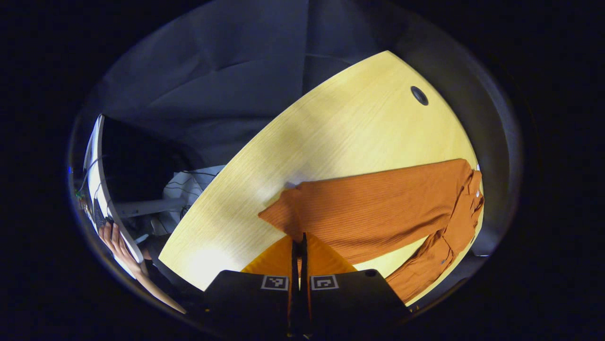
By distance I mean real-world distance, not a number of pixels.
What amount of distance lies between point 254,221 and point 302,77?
536 mm

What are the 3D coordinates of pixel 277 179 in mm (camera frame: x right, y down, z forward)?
(-24, 5, 151)

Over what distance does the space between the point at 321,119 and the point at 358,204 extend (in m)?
0.119

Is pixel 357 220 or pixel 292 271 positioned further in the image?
pixel 357 220

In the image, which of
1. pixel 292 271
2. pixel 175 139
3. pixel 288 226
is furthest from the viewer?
pixel 175 139

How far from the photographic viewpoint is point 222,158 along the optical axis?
0.832 metres

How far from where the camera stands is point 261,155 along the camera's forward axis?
149 millimetres

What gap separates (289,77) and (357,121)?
15.86 inches

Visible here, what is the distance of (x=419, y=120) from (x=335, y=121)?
0.168 meters

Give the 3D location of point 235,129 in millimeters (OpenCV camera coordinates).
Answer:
(-340, -263, 688)

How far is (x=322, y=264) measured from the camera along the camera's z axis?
87mm

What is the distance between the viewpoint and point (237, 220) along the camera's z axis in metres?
0.143

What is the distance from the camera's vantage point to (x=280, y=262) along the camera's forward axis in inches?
3.58

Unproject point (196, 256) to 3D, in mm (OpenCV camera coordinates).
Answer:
(-137, 120, 133)

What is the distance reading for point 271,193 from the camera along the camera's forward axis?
0.150 metres

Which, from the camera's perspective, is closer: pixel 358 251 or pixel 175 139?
pixel 358 251

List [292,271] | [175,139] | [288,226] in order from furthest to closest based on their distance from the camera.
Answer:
[175,139] → [288,226] → [292,271]

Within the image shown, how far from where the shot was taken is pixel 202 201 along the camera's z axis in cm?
13.6

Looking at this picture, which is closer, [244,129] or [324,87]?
[324,87]

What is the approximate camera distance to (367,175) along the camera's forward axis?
0.165 meters

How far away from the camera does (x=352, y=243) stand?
0.156 m

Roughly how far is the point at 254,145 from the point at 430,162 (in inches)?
10.52

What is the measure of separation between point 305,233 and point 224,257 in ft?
0.354
